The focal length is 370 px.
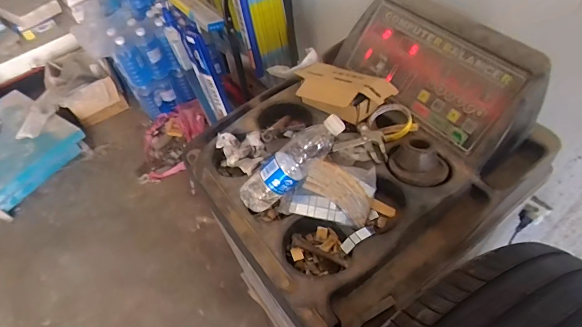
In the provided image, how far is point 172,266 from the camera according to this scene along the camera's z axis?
148.5 centimetres

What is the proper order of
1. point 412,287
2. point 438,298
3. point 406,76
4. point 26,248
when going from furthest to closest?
point 26,248 > point 406,76 > point 412,287 > point 438,298

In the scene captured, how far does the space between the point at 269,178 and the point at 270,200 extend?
0.160 ft

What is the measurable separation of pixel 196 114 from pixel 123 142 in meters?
0.402

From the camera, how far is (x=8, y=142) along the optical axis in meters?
1.690

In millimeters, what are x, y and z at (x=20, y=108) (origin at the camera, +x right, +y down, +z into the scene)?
(-1304, -263, 1802)

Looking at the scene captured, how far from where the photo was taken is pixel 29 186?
1643 mm

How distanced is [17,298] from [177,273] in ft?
2.085

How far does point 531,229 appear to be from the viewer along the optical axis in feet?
3.359

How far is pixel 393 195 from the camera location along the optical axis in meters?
0.658

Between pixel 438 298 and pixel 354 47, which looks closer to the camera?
pixel 438 298

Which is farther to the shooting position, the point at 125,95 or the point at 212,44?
the point at 125,95

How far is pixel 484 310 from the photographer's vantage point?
42.9cm

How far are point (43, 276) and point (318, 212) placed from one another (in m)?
1.424

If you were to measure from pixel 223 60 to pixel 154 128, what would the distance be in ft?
1.603

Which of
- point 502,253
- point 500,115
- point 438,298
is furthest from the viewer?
point 500,115

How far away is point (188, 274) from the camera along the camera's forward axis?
146.1 cm

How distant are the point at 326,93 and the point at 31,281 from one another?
4.917 feet

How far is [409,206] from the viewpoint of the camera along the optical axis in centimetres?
62.4

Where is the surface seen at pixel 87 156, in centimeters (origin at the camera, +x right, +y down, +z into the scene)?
(-98.8, -3.4, 181.6)

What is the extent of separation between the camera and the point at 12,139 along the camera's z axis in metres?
1.704

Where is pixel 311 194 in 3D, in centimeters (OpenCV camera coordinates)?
(3.5, 5.4, 65.8)

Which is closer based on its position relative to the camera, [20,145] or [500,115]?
[500,115]
